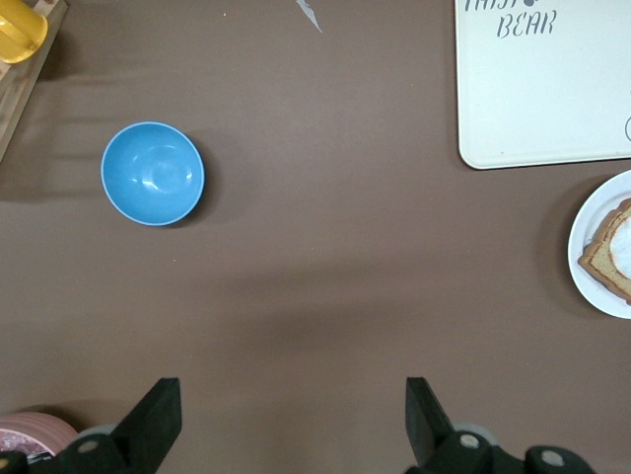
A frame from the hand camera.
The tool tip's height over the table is 40.0 centimeters.
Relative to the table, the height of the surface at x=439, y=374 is 0.0 centimeters.
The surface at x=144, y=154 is 1.8 centimeters above the table.
